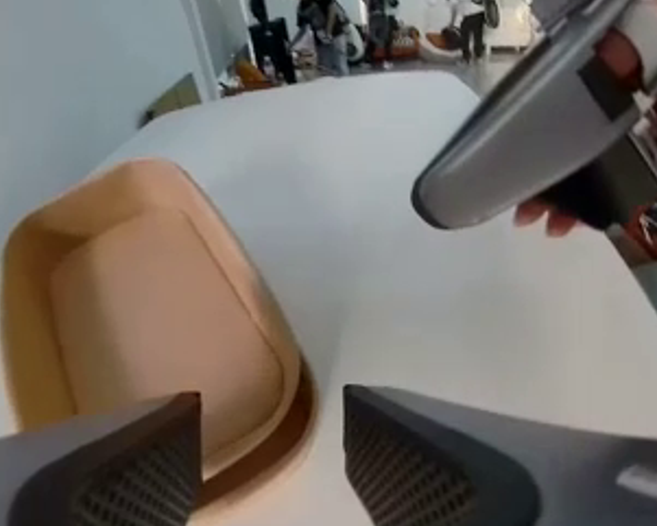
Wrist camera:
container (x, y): (136, 317)
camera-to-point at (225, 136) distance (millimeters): 428
